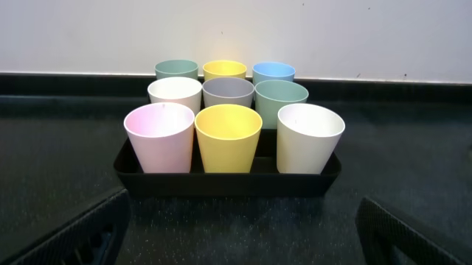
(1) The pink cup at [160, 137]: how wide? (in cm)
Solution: 6.4 cm
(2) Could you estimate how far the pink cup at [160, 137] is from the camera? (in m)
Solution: 0.229 m
